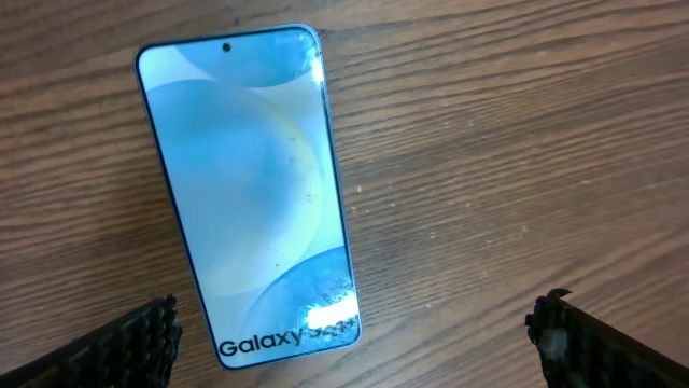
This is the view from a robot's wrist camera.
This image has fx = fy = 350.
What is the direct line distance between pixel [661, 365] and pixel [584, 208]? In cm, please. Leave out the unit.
16.1

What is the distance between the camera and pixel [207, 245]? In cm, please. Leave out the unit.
15.4

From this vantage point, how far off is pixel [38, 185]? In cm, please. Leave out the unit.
15.1

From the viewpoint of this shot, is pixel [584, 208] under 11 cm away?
No

